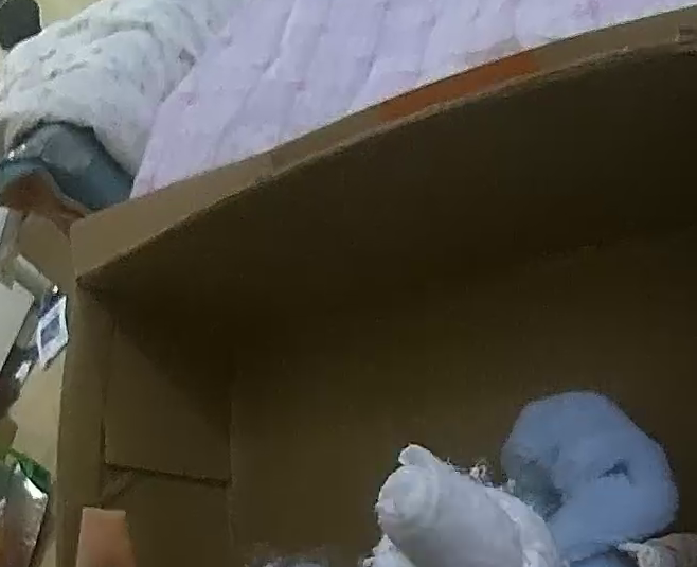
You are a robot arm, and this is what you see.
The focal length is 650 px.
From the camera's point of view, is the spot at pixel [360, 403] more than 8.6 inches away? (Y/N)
Y.
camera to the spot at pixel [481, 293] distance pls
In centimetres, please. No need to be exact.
About 27 centimetres from the camera.
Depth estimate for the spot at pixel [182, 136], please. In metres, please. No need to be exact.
I'd say 0.64 metres.
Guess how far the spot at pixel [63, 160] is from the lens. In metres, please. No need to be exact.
Estimated at 0.58 metres.
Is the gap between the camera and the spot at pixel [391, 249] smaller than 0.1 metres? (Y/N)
N.
